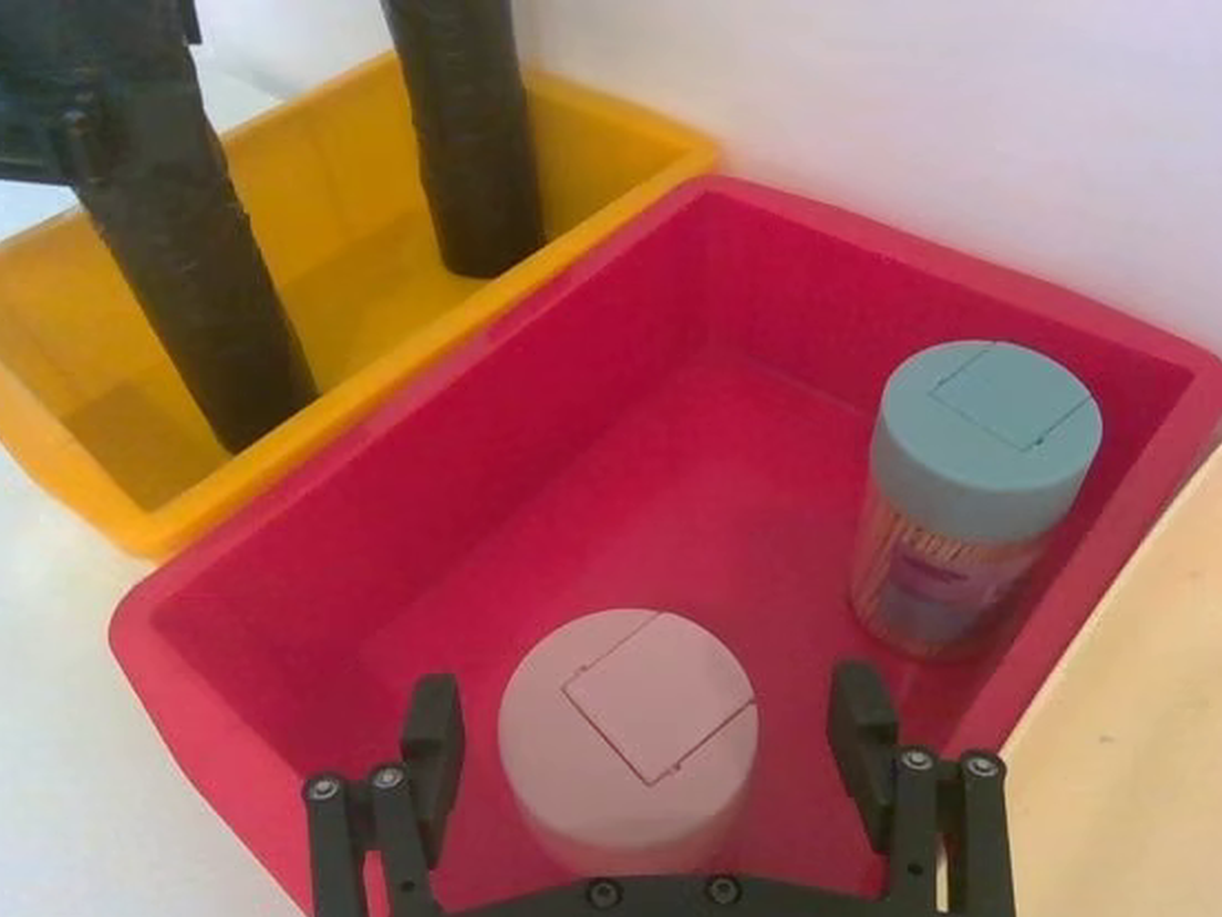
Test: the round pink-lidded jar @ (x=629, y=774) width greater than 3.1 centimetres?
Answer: yes
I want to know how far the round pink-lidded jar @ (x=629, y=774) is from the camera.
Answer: ~15.8 centimetres
